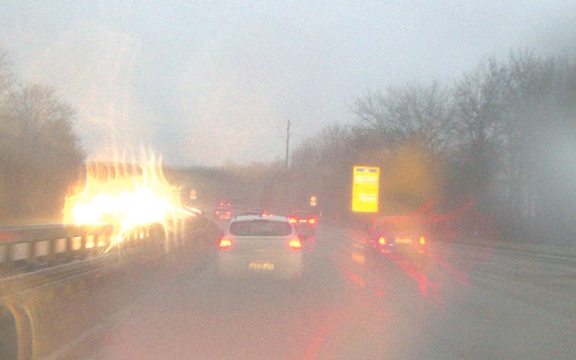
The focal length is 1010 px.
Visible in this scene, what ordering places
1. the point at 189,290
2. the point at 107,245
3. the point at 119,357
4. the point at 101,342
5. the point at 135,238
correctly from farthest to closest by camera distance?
the point at 135,238
the point at 107,245
the point at 189,290
the point at 101,342
the point at 119,357

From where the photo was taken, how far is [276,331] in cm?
1848

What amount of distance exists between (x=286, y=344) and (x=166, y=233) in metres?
15.3

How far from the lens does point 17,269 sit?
521 inches

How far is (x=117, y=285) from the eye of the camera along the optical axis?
1972 centimetres

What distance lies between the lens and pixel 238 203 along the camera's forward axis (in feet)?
60.9

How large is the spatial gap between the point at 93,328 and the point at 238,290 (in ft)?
18.9

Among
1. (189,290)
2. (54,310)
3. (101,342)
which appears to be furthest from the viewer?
(189,290)

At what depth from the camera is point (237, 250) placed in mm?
18597

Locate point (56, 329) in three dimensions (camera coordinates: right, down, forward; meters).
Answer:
(-2.84, 1.75, 12.39)

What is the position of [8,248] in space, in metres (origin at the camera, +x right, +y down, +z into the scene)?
(-3.65, 0.85, 13.22)

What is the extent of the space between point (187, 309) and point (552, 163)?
156ft

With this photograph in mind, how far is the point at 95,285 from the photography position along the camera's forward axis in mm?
19650

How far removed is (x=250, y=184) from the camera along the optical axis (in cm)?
1876

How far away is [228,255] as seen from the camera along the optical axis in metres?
18.6

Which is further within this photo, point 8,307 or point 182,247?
point 182,247

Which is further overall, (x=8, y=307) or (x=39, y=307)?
(x=39, y=307)

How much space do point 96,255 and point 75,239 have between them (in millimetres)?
2455

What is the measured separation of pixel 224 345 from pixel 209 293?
0.94 m

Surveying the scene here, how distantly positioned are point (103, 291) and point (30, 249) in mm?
4461

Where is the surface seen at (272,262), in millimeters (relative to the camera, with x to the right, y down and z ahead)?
(-281, 1433, 18541)

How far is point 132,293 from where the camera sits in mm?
17731

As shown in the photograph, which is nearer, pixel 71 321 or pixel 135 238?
pixel 71 321
